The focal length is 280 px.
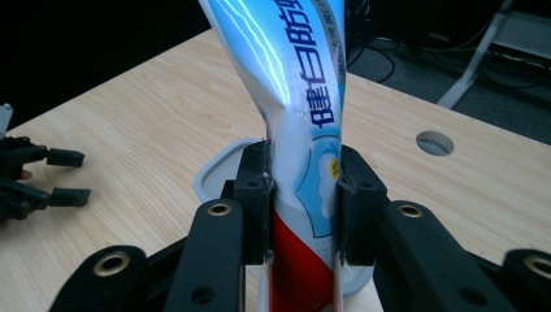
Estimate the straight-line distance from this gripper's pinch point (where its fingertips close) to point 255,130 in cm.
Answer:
32.2

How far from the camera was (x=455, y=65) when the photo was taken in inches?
63.23

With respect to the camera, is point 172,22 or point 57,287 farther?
point 172,22

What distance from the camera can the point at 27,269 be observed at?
30.5 cm

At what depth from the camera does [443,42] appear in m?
1.727

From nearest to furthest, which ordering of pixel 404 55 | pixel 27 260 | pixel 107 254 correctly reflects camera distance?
pixel 107 254
pixel 27 260
pixel 404 55

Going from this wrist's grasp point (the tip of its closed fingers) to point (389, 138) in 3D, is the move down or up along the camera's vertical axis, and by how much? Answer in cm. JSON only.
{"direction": "up", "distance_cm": 3.1}

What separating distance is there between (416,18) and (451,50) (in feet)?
1.148

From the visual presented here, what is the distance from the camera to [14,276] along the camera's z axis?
0.301 metres

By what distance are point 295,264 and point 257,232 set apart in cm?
1.6

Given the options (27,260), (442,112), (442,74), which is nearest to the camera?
(27,260)

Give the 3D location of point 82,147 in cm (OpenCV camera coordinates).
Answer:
(-29.3, -1.3, 42.6)

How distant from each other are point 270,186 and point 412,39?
180.2cm

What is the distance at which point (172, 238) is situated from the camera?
320 mm

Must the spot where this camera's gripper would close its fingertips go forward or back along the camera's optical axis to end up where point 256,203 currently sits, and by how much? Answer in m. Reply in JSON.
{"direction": "back", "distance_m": 0.035}

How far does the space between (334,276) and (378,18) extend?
201.9cm

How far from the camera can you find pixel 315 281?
3.35 inches

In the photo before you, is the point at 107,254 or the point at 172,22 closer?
the point at 107,254

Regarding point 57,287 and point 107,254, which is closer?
point 107,254

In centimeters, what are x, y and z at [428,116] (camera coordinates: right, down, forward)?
(23.4, -6.0, 42.9)

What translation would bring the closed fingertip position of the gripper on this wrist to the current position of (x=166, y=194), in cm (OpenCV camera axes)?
(-14.7, 4.3, 24.7)

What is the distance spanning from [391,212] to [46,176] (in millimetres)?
476

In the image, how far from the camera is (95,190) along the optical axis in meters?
0.371

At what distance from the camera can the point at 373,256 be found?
8.1 centimetres

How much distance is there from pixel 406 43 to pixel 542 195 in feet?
5.084

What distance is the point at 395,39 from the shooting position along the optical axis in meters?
1.831

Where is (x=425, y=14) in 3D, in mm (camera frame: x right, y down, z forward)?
(756, -707, 1407)
